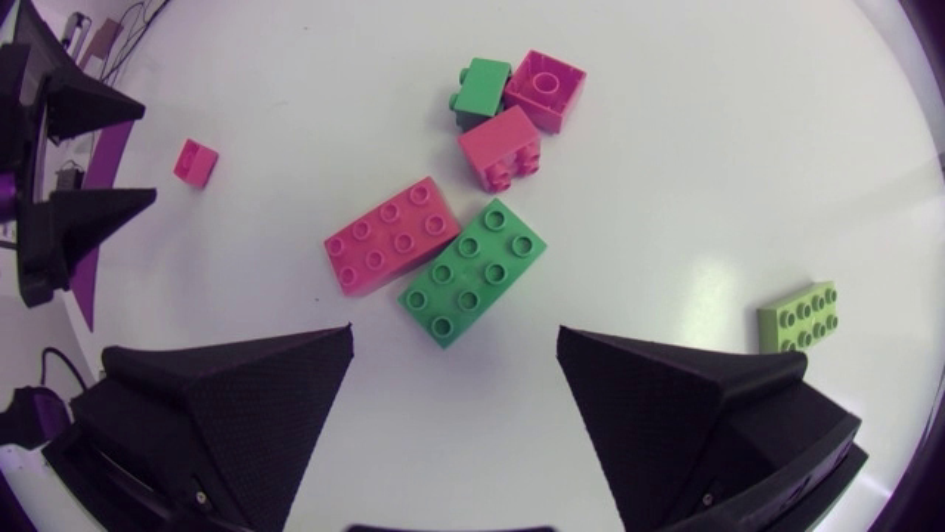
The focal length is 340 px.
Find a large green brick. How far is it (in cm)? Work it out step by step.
Position in the image: (461, 282)
Opposite edges: (420, 324), (522, 221)
Apparent size = √((522 − 420)² + (324 − 221)²) = 145 px
Physical size ≈ 6.2 cm
Distance from the camera = focal length × physical size ÷ apparent size = 340 × 6.2 ÷ 145 = 14.5 cm
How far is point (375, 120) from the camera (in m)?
0.184
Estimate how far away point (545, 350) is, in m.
0.150
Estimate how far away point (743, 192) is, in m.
0.138
